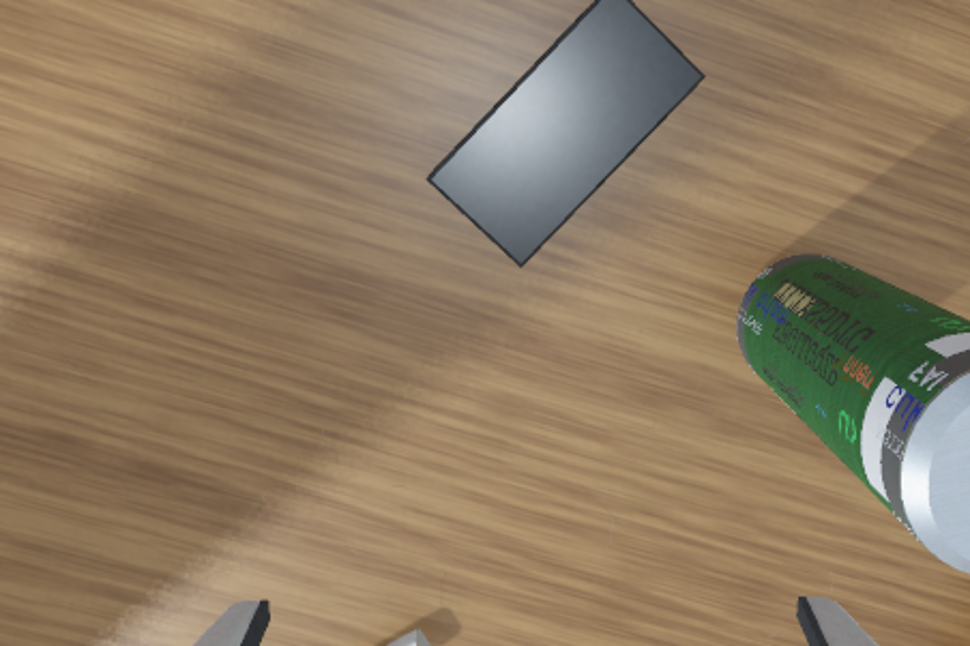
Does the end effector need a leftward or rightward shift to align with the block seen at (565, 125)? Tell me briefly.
Right, I think.
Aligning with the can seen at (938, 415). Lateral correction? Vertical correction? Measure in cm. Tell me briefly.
Approximately 9.0 centimetres right and 0.9 centimetres up.
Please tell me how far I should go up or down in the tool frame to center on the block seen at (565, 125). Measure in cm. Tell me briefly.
Target offset 5.8 centimetres up.
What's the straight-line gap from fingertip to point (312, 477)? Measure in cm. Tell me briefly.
It measures 19.8 centimetres.
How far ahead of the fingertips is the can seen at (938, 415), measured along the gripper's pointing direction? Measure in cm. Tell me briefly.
Something like 4.9 centimetres.
